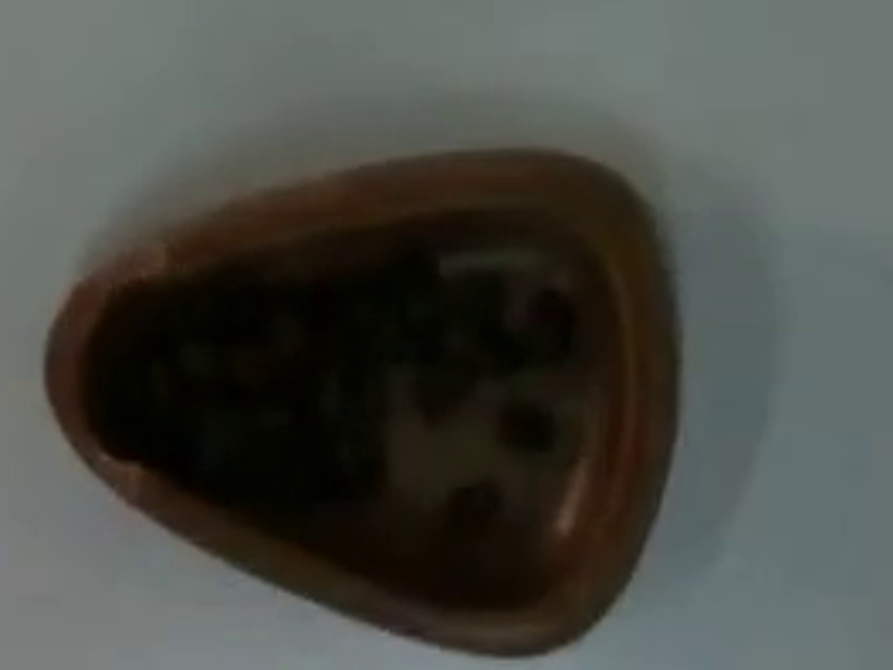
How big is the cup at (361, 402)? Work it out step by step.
Physical size ≈ 9.3 cm
Edges: (49, 402), (678, 402)
Size in the image = 678 - 49 = 629 px
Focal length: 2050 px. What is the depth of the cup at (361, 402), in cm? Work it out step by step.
Depth = focal length * physical size / size in the image = 2050 * 9.3 / 629 = 30.3 cm
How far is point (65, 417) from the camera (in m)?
0.305
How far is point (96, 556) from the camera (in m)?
0.326
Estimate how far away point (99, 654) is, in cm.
32.6
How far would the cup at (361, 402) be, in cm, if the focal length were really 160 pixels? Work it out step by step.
Depth = focal length * physical size / size in the image = 160 * 9.3 / 629 = 2.4 cm
